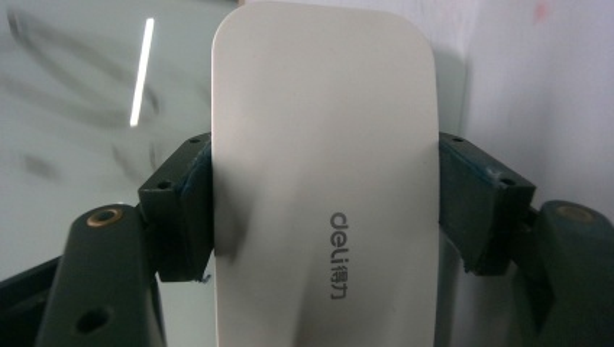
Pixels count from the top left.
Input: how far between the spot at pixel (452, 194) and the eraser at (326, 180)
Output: 0.034 metres
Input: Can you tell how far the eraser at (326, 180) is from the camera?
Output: 0.086 metres
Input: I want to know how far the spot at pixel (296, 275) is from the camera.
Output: 0.086 metres
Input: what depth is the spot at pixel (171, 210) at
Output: 0.069 metres
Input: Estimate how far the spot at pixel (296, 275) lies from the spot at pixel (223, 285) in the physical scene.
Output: 0.020 metres
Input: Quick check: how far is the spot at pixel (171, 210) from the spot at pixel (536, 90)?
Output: 0.116 metres
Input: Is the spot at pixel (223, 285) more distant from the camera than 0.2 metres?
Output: nope
